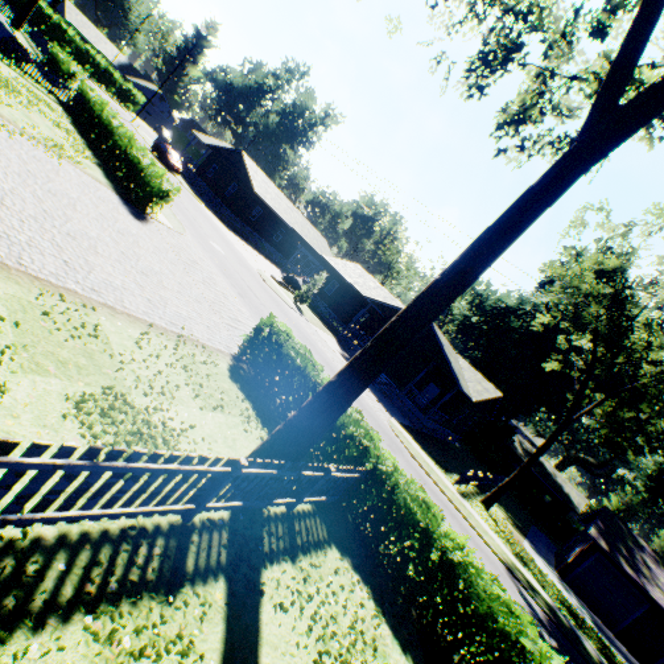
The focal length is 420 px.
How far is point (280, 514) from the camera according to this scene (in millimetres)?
8438

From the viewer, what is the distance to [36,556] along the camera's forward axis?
13.7 ft

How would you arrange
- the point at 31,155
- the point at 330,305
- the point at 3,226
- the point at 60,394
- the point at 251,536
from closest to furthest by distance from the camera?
1. the point at 60,394
2. the point at 251,536
3. the point at 3,226
4. the point at 31,155
5. the point at 330,305

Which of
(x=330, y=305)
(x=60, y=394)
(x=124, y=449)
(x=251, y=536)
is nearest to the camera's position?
(x=124, y=449)

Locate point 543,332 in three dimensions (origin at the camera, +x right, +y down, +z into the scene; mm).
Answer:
(23152, -93, 48778)

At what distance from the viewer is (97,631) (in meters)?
4.09

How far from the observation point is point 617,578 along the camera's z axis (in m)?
29.2

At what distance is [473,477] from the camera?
2963 cm

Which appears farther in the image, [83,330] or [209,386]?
[209,386]

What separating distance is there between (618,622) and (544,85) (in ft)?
106

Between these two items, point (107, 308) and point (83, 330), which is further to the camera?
point (107, 308)

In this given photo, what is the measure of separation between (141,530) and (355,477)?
5.71m

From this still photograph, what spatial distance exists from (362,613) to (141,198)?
58.1ft

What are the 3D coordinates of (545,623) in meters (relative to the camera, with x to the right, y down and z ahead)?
(8.40, 11.57, 17.99)

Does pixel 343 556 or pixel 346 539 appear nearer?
pixel 343 556

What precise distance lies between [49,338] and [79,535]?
363 centimetres

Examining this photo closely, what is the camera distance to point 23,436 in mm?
5073

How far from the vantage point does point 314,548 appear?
336 inches

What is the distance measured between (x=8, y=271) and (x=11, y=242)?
4.07 feet

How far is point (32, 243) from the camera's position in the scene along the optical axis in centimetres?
879

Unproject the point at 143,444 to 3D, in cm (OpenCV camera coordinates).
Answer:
(-308, 181, 670)

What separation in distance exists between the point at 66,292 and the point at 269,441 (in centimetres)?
525

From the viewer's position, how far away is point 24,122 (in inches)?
601
